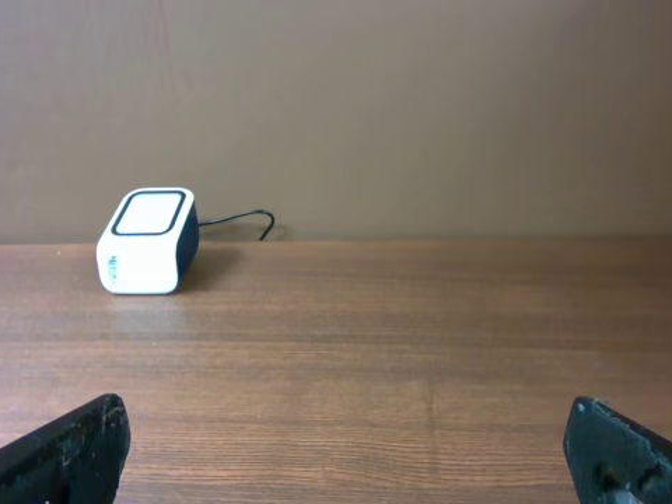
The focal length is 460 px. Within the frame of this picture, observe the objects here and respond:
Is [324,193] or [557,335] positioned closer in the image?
[557,335]

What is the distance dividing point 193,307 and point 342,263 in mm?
182

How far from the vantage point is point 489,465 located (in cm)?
29.2

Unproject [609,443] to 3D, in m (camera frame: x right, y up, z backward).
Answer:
(0.048, -0.034, -0.078)

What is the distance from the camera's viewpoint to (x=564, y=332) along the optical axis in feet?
1.380

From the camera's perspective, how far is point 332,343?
417mm

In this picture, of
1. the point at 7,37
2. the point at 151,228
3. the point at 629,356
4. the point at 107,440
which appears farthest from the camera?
the point at 7,37

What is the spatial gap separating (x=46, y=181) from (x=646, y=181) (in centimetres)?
80.9

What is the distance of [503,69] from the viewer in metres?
0.540

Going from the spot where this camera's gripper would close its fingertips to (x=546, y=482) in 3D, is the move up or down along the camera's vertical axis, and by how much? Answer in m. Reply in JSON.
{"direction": "down", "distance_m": 0.110}

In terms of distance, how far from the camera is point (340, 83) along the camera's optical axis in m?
0.556

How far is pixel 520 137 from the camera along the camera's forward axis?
573mm

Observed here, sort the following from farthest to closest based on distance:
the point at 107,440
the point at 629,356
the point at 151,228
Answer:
the point at 151,228 → the point at 629,356 → the point at 107,440

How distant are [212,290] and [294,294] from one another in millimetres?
96

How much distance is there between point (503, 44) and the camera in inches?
20.80

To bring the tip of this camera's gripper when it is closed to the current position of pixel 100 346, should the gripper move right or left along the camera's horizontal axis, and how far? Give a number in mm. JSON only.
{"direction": "left", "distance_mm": 221}

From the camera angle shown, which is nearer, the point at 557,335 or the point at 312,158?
the point at 557,335

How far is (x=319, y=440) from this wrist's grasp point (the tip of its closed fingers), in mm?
243

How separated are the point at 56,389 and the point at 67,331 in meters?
0.090

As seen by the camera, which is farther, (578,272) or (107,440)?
(578,272)

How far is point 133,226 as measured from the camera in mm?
514

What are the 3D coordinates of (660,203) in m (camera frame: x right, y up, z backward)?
(0.439, 0.065, -0.598)

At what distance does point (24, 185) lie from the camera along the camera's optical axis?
2.074 ft

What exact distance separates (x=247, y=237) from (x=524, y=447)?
45.6 cm

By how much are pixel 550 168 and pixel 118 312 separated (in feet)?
1.801

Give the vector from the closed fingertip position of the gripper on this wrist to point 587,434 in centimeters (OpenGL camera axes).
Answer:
(4.6, -0.1, 0.9)

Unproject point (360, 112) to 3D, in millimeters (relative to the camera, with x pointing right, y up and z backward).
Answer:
(31, 175, -570)
